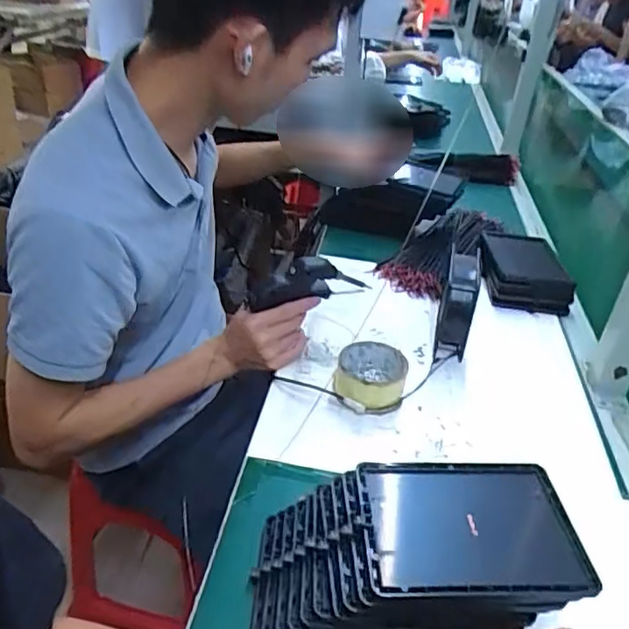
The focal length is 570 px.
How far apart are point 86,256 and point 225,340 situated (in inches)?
8.65

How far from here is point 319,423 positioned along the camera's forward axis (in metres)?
0.67

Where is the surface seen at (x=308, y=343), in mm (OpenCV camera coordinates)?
(-8, 41, 786)

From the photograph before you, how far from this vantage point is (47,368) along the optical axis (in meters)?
0.60

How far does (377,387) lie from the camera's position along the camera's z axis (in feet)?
2.14

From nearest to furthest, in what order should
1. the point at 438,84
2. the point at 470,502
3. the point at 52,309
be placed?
1. the point at 470,502
2. the point at 52,309
3. the point at 438,84

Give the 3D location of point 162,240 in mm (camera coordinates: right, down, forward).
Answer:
(-182, -89, 676)

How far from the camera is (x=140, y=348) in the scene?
0.81m

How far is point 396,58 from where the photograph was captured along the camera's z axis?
8.150 ft

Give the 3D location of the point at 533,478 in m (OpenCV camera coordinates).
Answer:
(0.184, 0.138, 0.477)

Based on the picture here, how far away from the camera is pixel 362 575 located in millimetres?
409

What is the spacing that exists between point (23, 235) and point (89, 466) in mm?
397

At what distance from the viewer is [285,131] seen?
4.413 ft

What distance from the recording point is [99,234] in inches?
22.46

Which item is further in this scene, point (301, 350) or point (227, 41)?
point (301, 350)

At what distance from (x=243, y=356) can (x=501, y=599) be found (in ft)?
1.41

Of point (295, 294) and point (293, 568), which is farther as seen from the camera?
point (295, 294)

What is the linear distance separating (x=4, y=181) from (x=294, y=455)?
7.092 feet

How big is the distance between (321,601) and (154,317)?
0.47 metres

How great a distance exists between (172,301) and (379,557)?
1.619 ft

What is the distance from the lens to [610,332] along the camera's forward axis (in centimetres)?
74.6

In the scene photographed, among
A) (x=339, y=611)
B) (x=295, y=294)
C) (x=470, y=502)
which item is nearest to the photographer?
(x=339, y=611)

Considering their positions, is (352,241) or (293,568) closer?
(293,568)
